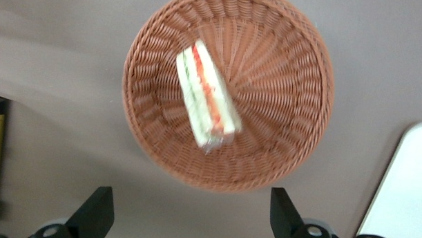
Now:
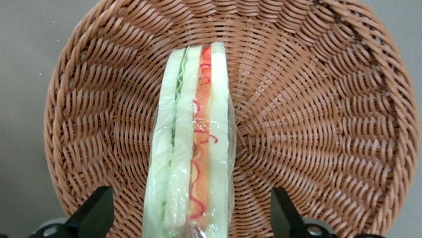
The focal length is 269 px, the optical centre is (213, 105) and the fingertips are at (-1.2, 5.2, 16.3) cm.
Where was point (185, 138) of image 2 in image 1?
[199, 94]
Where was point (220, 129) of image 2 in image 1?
[214, 83]
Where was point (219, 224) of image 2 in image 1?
[228, 122]
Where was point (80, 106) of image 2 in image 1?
[141, 106]
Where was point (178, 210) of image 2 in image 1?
[208, 123]
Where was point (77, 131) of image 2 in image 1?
[145, 121]
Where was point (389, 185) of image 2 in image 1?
[321, 107]
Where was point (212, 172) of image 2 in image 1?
[217, 103]
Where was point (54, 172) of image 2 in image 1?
[143, 145]
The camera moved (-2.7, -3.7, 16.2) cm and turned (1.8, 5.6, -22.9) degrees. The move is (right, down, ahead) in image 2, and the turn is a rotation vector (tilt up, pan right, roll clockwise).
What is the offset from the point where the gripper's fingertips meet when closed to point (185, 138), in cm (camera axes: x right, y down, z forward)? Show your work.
Match in image 1: (199, 94)
Lens distortion: small
Without the rotation = (199, 94) rotated by (-1.8, -5.6, 22.9) degrees = (177, 92)
Shift in y = 92 − 138 = -46 px
Pixels from centre = 92 − 105 = -13 px
Depth = (focal length × move down − pixels from centre × move ahead) / shift = (269 × (-3.7) − (-13) × 16.2) / (-46) = (-995.3 − (-210.6)) / (-46) = -784.7 / (-46) = 17.1 cm
Right of the camera = (x − centre x) × depth / focal length = (185 − 213) × 17.1 / 269 = -1.8 cm
Down from the camera = (y − centre y) × depth / focal length = (138 − 105) × 17.1 / 269 = 2.1 cm
From the fingertips = (right, down, depth) − fingertips = (-1.8, 2.1, 17.1) − (-1.2, 5.2, 16.3) = (-0.6, -3.1, 0.8) cm
Would the fingertips close on that exact spot? no
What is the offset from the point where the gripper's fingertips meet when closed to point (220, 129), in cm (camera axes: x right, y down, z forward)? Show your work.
Match in image 1: (214, 83)
Lens distortion: small
Without the rotation = (214, 83) rotated by (-1.8, -5.6, 22.9) degrees = (195, 88)
Shift in y = 88 − 129 = -41 px
Pixels from centre = 88 − 105 = -17 px
Depth = (focal length × move down − pixels from centre × move ahead) / shift = (269 × (-3.7) − (-17) × 16.2) / (-41) = (-995.3 − (-275.4)) / (-41) = -719.9 / (-41) = 17.6 cm
Right of the camera = (x − centre x) × depth / focal length = (220 − 213) × 17.6 / 269 = 0.5 cm
Down from the camera = (y − centre y) × depth / focal length = (129 − 105) × 17.6 / 269 = 1.6 cm
From the fingertips = (right, down, depth) − fingertips = (0.5, 1.6, 17.6) − (-1.2, 5.2, 16.3) = (1.7, -3.6, 1.3) cm
Would the fingertips close on that exact spot? no
